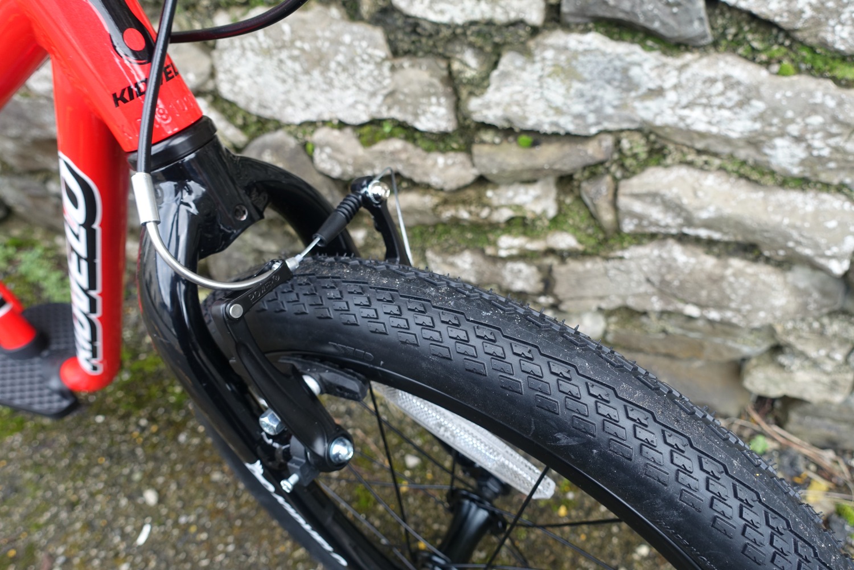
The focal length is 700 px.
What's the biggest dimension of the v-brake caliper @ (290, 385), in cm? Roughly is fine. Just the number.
16
